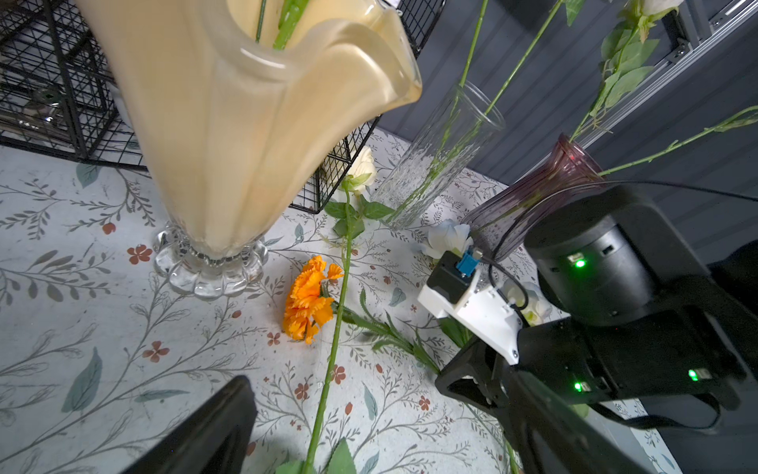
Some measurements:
Rotate the picture 90 degrees clockwise. Does the orange marigold end up below or above the purple vase at (569, 166)?
a. below
b. above
-> b. above
If a cord tied at the lens exactly reached the orange marigold, would it be too short for the yellow vase at (241, 111)?
a. yes
b. no
-> b. no
Excluding the object nearer the right edge of the view, which one remains, the purple vase at (569, 166) or the orange marigold?
a. the orange marigold
b. the purple vase
-> a. the orange marigold
Is the sign of range_to(the purple vase at (569, 166)) minus range_to(the orange marigold) positive or negative?
a. positive
b. negative
-> a. positive
If y counts upward from the bottom of the image, does min(y of the orange marigold, y of the purple vase at (569, 166)) equal the y of the orange marigold?
a. no
b. yes
-> b. yes
